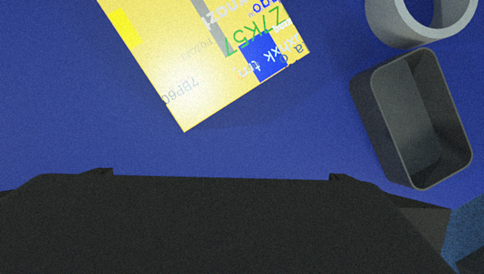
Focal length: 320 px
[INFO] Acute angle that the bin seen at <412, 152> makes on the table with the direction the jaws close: 63 degrees
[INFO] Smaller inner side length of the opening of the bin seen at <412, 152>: 2.9 in
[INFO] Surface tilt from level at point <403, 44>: 90 degrees
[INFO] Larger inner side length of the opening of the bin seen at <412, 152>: 5.1 in
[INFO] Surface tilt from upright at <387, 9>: 0 degrees
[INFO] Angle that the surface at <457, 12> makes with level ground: 90 degrees
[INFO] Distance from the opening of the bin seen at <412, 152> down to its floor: 1.5 in
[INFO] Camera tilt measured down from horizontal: 80 degrees
